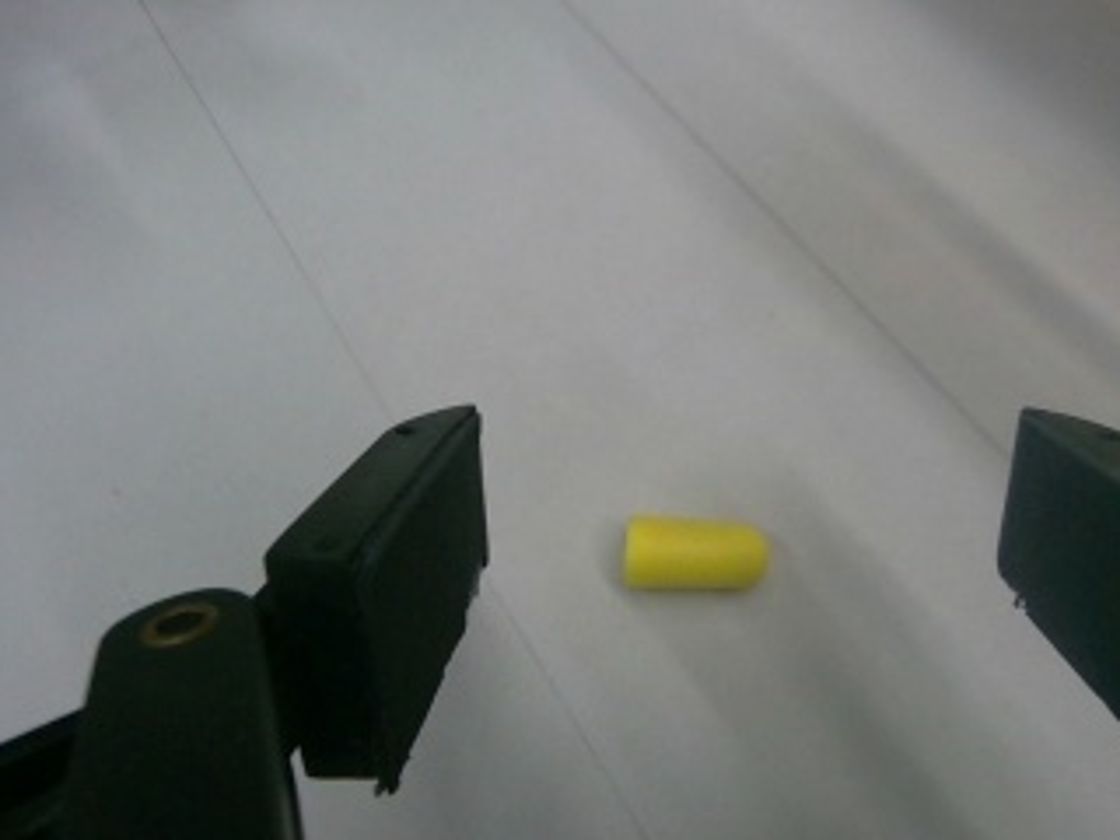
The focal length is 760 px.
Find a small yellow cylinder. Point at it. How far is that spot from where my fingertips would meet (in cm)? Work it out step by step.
Where the fingertips would meet: pixel (734, 463), depth ≈ 11.2 cm
Small yellow cylinder: pixel (694, 554), depth ≈ 12.9 cm
Forward = object depth - fingertip depth = 12.9 - 11.2 = 1.7 cm
Right of the fingertips ≈ -0.5 cm
Down from the fingertips ≈ 1.6 cm
Distance = √(forward² + right² + down²) = √(1.7² + (-0.5)² + 1.6²) = 2.4 cm
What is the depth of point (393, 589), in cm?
7.1
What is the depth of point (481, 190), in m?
0.18
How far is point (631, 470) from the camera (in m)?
0.15
